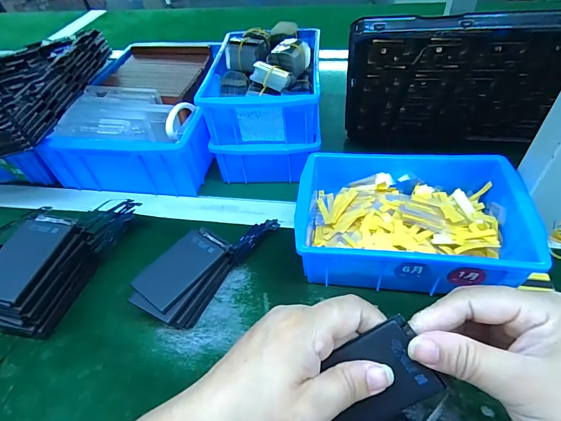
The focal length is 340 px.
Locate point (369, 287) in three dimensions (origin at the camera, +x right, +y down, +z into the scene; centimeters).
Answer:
(8.4, 7.3, 32.3)

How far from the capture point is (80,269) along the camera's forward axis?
0.34 m

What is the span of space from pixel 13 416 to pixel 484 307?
1.137ft

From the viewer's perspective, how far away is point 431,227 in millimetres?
330

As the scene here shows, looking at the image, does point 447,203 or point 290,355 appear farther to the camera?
point 447,203

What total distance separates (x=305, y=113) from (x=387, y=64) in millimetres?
92

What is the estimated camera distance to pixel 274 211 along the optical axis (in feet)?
1.35

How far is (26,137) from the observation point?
0.37 metres

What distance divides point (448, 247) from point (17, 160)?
0.53 m

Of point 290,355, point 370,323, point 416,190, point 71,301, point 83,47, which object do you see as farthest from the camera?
point 83,47

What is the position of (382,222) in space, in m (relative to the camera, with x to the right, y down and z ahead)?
(0.100, 0.012, 0.340)

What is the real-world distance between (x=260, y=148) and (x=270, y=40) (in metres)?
0.16

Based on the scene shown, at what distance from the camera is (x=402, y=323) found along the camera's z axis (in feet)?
0.61

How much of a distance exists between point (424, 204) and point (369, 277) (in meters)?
0.11

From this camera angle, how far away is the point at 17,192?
47.9cm

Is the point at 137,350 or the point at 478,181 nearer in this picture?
the point at 137,350

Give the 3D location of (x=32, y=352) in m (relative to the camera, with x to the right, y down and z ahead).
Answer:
(-0.218, 0.125, 0.303)

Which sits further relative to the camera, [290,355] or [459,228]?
[459,228]

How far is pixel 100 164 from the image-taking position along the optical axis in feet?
1.37

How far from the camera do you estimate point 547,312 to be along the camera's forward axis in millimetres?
162

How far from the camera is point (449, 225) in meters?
0.33

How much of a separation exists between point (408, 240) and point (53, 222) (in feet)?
1.09

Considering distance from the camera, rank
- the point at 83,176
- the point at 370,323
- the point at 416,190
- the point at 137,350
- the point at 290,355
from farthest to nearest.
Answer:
the point at 83,176 > the point at 416,190 > the point at 137,350 > the point at 370,323 > the point at 290,355
